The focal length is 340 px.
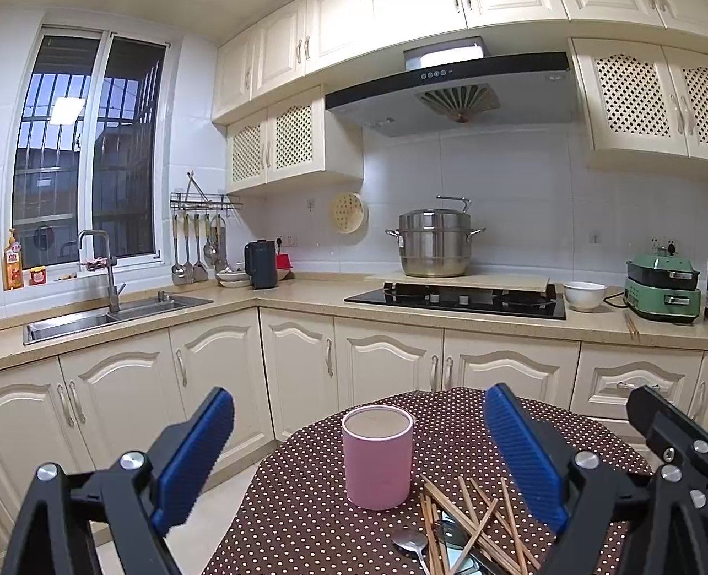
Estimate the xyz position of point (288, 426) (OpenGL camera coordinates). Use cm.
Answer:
(-30.0, -62.9, -143.7)

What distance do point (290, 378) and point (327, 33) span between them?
152.7 centimetres

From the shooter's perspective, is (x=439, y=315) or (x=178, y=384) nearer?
(x=439, y=315)

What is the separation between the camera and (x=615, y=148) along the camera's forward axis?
31.17 inches

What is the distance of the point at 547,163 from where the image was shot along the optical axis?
3.898 feet

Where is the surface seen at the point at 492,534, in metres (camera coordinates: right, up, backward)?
(0.151, -0.270, -0.276)

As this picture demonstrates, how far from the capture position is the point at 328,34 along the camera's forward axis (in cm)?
119.5

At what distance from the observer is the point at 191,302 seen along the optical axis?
1.324 meters

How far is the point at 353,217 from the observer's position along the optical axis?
5.712 ft

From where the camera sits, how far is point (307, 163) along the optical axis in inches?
58.66

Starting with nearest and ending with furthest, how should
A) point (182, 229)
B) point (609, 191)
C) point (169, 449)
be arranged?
point (169, 449) < point (609, 191) < point (182, 229)

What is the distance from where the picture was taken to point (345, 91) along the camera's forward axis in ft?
3.659

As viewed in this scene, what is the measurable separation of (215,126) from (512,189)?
1.652 metres

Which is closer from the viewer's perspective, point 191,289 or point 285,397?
point 285,397

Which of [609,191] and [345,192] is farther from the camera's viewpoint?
[345,192]

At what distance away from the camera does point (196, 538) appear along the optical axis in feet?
2.913

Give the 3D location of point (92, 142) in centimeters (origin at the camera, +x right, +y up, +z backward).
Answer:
(-130.6, 73.4, -120.3)

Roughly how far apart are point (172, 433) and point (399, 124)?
1574mm

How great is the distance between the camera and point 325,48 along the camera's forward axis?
1214 mm

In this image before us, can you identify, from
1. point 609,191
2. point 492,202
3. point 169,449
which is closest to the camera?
point 169,449

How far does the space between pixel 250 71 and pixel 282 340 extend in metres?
1.402

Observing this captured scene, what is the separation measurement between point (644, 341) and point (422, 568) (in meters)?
0.798

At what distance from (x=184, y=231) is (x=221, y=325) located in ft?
2.360
